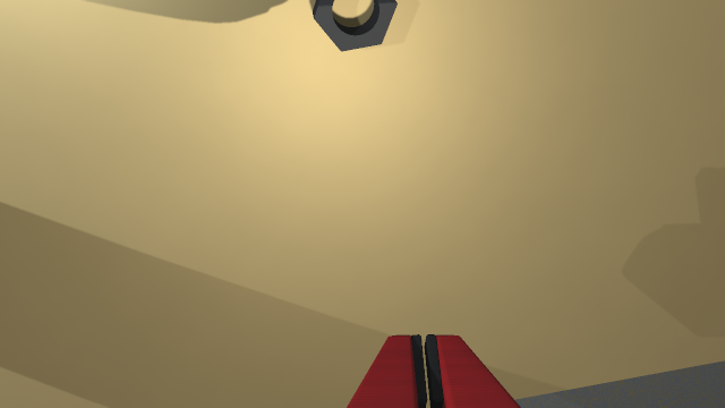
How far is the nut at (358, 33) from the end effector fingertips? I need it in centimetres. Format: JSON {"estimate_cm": 21}
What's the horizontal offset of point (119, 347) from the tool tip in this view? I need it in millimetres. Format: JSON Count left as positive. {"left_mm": 190}
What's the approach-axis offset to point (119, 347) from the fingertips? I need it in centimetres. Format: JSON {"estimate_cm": 14}
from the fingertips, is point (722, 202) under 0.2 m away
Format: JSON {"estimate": false}
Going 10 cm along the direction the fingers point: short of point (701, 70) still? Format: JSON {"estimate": true}
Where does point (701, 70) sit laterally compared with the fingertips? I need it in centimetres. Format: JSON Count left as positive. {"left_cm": -20}
